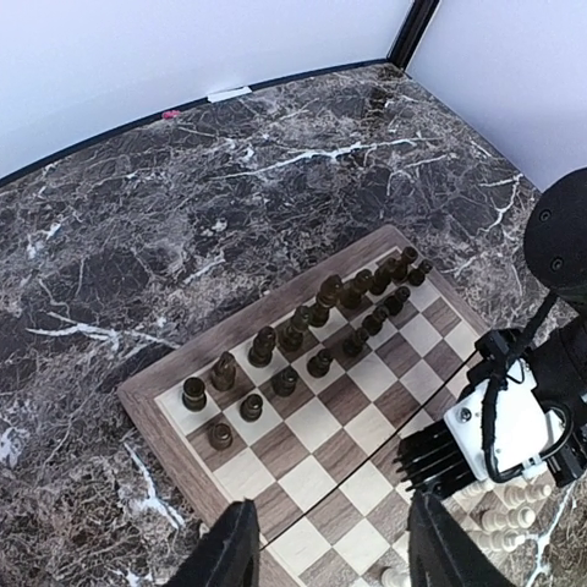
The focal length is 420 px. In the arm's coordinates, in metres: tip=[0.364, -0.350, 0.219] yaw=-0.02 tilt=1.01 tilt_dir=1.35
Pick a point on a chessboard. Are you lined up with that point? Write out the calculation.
Chessboard: at (317, 471)
Spot straight below the gripper: (245, 525)
Gap right in the image ≈ 0.044 m
Gap up in the image ≈ 0.038 m
Image right, in the arm's axes = (cos(yaw), sin(yaw)) = (cos(-0.02), sin(-0.02)) = (1.000, -0.020)
Image up, in the arm's axes = (-sin(yaw), cos(yaw)) = (0.020, 1.000)
Move = gap right * image right + gap up * image up = 0.044 * (1.000, -0.020) + 0.038 * (0.020, 1.000) = (0.045, 0.037) m
Goal = tip + move = (0.364, -0.350) + (0.045, 0.037) = (0.409, -0.313) m
Length of the move = sqrt(0.045^2 + 0.037^2) = 0.058 m
Lined up (within 0.02 m)? 0.058 >= 0.02, so no
